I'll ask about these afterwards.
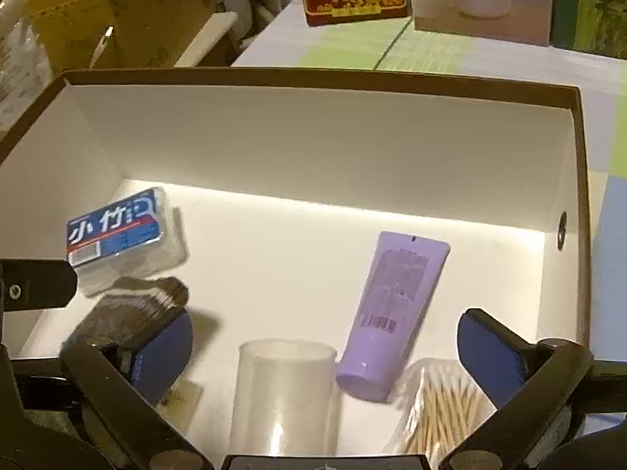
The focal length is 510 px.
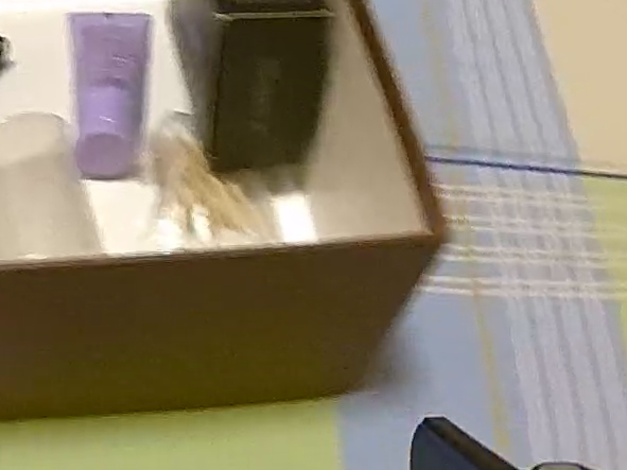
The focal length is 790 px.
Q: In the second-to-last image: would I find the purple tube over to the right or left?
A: right
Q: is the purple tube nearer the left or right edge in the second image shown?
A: left
